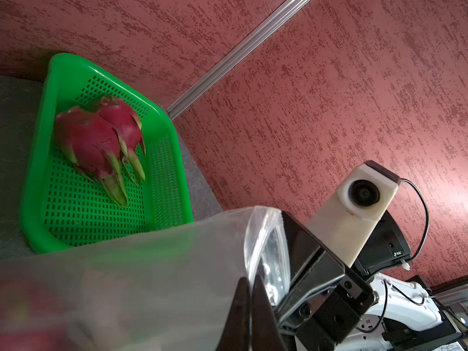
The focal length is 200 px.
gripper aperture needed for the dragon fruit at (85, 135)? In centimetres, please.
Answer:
About 9.3cm across.
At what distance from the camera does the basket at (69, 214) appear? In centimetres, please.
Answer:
33.0cm from the camera.
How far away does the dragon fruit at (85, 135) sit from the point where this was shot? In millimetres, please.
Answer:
Around 334mm.
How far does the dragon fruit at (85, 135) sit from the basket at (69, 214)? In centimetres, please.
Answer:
I'd say 12.7cm.
